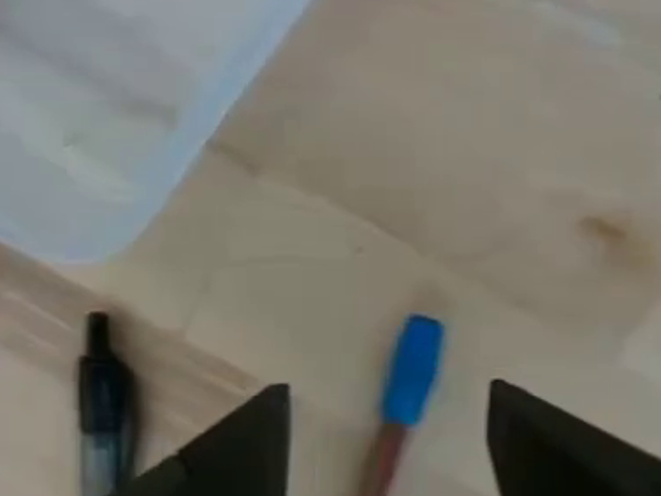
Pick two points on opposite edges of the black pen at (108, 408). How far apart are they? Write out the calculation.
Real size ≈ 1.4 cm
Opposite edges: (78, 408), (136, 408)
Apparent size = 136 - 78 = 58 px
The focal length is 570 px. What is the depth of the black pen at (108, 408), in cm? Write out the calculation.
Depth = focal length · real size / apparent size = 570 · 1.4 / 58 = 13.8 cm
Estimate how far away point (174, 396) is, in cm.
14.2
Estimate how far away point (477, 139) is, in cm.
12.8
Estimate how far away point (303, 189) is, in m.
0.13
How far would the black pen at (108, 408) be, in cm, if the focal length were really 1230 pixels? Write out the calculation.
Depth = focal length · real size / apparent size = 1230 · 1.4 / 58 = 29.7 cm
